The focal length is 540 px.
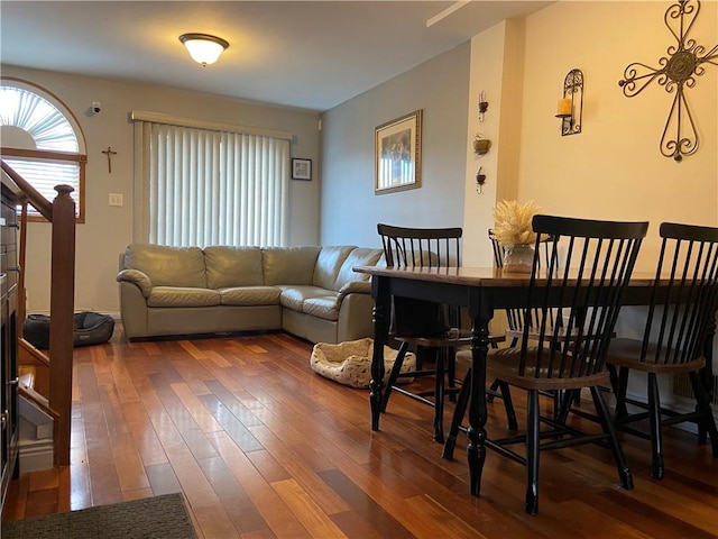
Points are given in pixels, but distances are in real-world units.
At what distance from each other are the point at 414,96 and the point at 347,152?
131 centimetres

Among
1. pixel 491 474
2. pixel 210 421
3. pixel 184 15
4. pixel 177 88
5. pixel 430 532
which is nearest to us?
pixel 430 532

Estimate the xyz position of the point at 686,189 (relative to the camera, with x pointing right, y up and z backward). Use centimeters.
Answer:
(160, 39, -263)

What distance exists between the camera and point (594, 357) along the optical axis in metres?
1.90

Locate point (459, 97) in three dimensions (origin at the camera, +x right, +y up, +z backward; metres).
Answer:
(0.78, 1.34, -4.18)

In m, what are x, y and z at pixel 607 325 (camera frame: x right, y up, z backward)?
(0.87, -0.19, -1.87)

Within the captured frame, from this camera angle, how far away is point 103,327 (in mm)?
4340

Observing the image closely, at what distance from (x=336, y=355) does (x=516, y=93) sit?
2.18 meters

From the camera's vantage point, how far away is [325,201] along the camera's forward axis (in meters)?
6.37

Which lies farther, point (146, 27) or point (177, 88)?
point (177, 88)

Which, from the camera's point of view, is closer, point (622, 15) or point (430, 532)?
point (430, 532)

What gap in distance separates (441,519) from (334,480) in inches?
17.1

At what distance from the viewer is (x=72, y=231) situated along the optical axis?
79.3 inches

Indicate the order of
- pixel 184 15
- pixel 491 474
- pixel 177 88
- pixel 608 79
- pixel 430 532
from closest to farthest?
1. pixel 430 532
2. pixel 491 474
3. pixel 608 79
4. pixel 184 15
5. pixel 177 88

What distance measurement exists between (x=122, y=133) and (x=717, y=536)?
5673 mm

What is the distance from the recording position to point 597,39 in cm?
310

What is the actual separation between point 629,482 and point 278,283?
4074mm

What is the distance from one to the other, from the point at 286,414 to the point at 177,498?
93cm

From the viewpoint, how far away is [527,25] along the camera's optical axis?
3.58 meters

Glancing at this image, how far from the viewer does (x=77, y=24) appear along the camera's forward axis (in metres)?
3.95

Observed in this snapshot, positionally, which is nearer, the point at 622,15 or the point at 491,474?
the point at 491,474

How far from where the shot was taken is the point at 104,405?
2.75 meters

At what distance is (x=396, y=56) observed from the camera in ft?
14.6
